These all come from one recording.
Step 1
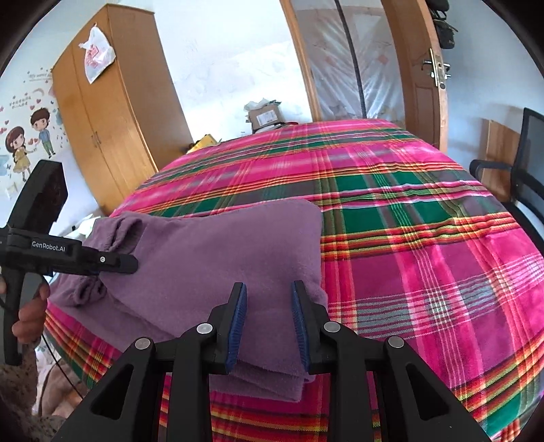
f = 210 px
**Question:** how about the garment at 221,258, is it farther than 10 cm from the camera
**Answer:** Yes.

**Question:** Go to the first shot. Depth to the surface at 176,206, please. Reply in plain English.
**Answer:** I'd say 32.6 cm.

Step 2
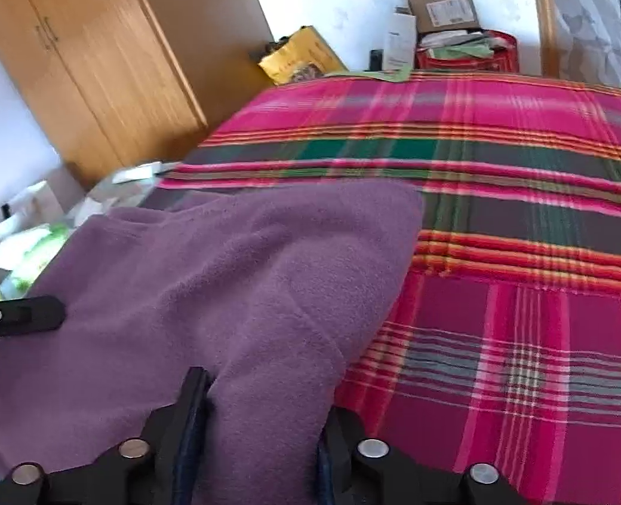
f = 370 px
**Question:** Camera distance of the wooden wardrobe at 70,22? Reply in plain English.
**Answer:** It's roughly 73.1 cm from the lens.

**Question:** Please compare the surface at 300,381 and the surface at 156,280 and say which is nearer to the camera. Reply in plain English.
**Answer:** The surface at 300,381, by the look of it.

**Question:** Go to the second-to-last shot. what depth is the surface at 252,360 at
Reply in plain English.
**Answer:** It's roughly 10.0 cm from the lens.

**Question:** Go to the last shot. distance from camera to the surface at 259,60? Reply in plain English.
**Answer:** Close to 111.1 cm.

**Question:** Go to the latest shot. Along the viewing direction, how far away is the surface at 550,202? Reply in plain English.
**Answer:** The surface at 550,202 sits about 17.1 cm away.

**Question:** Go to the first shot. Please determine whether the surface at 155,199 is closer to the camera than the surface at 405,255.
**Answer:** No.

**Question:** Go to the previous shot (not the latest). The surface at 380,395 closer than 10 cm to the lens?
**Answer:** Yes.

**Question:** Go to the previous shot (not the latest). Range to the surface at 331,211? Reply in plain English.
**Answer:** I'd estimate 20.9 cm.

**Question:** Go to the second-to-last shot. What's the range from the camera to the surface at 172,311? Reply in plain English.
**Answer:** Approximately 13.5 cm.

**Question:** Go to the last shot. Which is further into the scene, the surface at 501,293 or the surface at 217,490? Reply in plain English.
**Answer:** That's the surface at 501,293.

